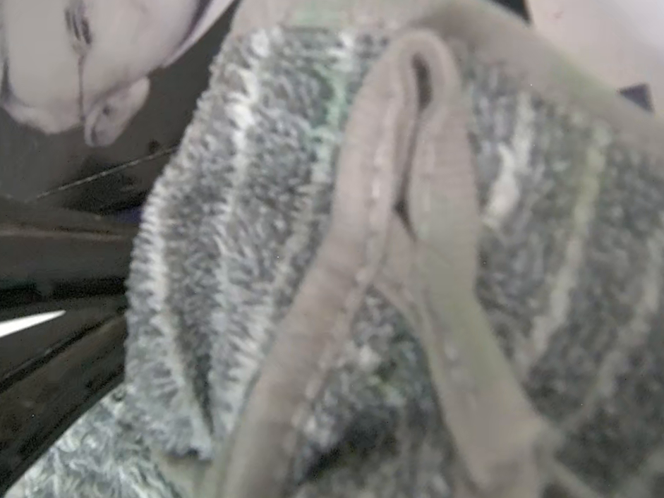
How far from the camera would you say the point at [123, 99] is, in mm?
Approx. 115 mm

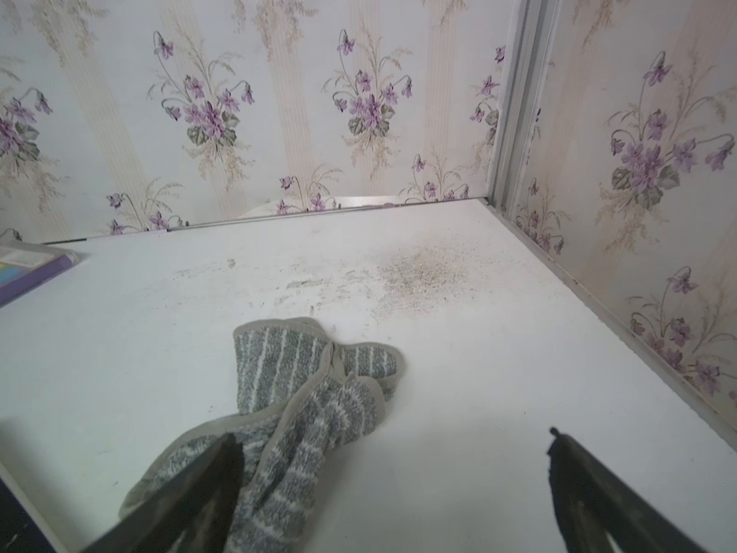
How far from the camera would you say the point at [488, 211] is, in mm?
Approx. 465 mm

